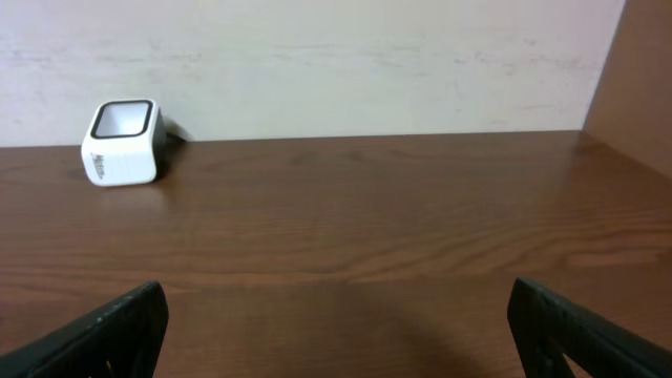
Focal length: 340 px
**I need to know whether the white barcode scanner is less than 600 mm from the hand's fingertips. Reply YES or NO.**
YES

